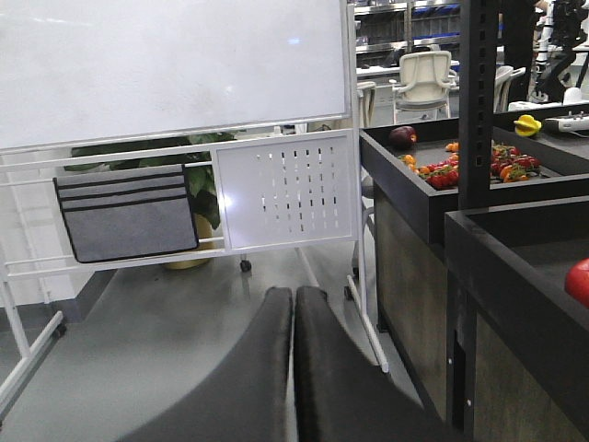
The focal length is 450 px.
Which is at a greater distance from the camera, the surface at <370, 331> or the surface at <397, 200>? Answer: the surface at <370, 331>
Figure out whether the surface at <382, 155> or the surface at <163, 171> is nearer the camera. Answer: the surface at <382, 155>
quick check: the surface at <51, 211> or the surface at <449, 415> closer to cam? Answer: the surface at <449, 415>
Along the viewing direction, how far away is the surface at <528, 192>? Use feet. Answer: 2.8 ft
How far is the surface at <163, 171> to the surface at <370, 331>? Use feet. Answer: 2.8 ft
